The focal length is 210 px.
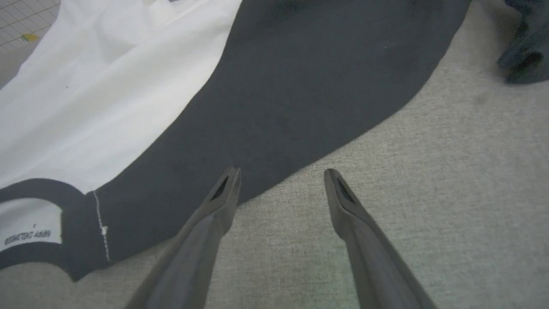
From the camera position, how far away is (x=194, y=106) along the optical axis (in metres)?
0.15

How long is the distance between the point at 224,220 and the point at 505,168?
151 millimetres

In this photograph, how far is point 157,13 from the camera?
0.702 feet

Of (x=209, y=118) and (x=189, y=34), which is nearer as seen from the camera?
(x=209, y=118)

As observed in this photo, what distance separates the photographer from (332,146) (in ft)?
0.44

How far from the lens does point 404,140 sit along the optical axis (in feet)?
0.42

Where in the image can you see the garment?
(300, 86)

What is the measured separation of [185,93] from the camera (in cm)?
16.1

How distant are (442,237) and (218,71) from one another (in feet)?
0.58

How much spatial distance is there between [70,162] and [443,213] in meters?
0.24

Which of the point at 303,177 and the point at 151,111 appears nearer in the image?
the point at 303,177

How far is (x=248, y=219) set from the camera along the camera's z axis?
0.12m

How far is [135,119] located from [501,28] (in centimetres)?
27.4

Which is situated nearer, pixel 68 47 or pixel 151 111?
pixel 151 111

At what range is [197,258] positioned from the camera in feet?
0.20

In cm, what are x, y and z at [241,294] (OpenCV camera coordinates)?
(-1.6, 7.2, 10.5)

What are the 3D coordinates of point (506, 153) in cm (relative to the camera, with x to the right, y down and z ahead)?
(13.1, 0.0, 11.2)

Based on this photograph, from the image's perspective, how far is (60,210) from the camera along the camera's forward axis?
0.14 metres
